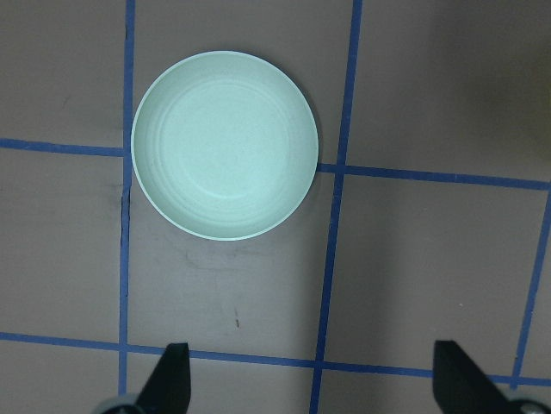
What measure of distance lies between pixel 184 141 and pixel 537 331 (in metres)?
0.476

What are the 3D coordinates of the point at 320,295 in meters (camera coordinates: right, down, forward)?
(0.050, 0.107, 0.478)

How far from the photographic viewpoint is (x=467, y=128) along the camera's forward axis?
0.442 metres

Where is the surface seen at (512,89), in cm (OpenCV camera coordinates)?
(25.5, -12.8, 43.4)

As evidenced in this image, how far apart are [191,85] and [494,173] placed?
1.154ft

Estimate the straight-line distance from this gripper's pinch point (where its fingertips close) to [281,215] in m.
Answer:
0.285

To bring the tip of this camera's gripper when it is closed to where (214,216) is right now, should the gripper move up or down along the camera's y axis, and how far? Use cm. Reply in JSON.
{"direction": "up", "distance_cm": 4.7}

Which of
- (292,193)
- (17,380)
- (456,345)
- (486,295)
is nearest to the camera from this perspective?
(456,345)

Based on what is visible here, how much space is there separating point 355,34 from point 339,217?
20.2 centimetres

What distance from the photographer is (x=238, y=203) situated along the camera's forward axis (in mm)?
457

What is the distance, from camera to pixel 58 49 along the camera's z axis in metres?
0.438

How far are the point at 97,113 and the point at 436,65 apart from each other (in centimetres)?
37.9

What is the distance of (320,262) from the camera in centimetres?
47.1

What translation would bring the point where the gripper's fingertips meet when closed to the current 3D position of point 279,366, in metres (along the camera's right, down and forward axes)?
(-0.012, 0.140, 0.334)

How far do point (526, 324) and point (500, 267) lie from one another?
0.264 feet

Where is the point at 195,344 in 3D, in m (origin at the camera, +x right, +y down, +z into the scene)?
(-0.103, 0.171, 0.492)

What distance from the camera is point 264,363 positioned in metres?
0.494

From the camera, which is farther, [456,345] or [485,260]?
[485,260]

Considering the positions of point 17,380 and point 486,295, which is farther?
point 17,380

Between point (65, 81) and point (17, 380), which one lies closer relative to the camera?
point (65, 81)

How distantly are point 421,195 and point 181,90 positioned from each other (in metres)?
0.293

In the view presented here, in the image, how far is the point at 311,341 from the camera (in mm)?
488

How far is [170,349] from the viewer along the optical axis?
140 mm

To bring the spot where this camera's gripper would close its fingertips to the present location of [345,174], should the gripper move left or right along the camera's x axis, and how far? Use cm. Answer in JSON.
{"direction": "right", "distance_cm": 6.4}

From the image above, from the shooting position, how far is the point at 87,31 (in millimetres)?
434

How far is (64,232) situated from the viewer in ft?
1.549

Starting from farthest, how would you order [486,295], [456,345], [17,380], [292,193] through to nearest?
[17,380] > [486,295] > [292,193] > [456,345]
